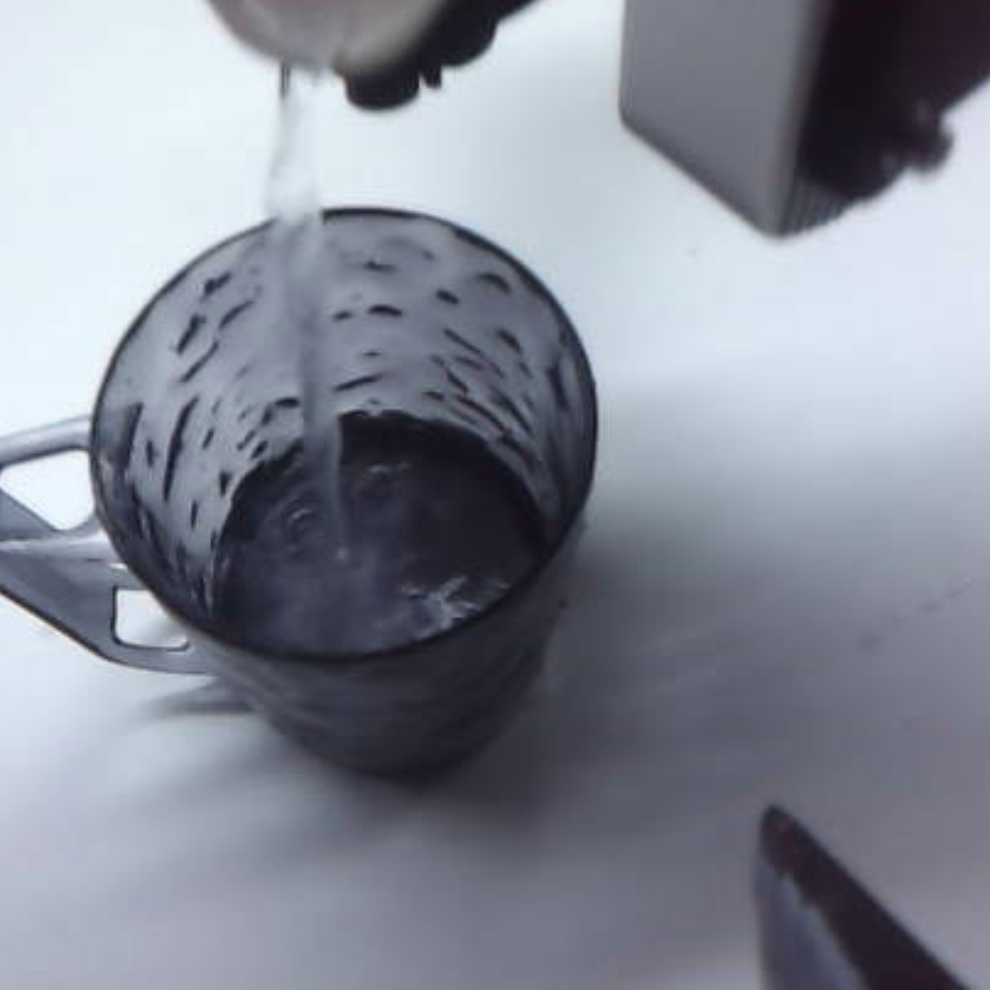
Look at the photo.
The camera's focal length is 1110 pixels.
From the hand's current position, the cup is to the right.
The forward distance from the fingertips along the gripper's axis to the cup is 5.1 in.
